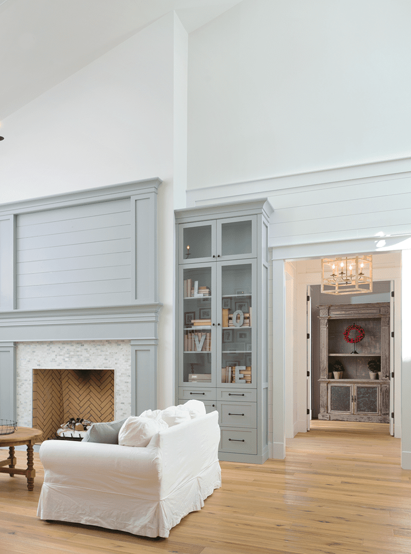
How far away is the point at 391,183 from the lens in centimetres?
530

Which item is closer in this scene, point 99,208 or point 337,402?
point 99,208

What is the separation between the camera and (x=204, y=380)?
570 cm

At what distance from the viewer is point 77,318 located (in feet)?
20.2

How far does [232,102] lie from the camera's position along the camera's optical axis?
616cm

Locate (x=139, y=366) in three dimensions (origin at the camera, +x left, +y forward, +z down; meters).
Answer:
(0.80, 5.82, 1.07)

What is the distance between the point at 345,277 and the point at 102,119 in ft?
12.9

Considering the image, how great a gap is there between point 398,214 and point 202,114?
2.81 m

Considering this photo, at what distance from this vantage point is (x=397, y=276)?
7.21 m

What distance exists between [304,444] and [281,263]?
2586 millimetres

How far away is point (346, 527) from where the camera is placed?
11.4ft

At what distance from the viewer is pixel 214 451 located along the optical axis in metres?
4.36

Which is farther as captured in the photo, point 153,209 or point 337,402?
point 337,402

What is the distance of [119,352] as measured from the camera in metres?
6.00

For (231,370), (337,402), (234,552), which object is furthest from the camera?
(337,402)

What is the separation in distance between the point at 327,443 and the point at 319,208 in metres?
3.28

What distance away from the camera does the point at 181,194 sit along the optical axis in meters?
6.19

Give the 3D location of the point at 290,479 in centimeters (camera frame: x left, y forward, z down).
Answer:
(-83, 473, 198)

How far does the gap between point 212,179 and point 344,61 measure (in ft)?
6.77

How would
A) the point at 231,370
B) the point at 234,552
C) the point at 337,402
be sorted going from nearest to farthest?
the point at 234,552 < the point at 231,370 < the point at 337,402

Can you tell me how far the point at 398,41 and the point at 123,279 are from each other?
4190mm

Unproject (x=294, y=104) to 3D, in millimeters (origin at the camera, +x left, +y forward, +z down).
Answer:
(-1070, 5832, -2084)

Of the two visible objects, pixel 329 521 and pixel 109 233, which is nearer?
pixel 329 521
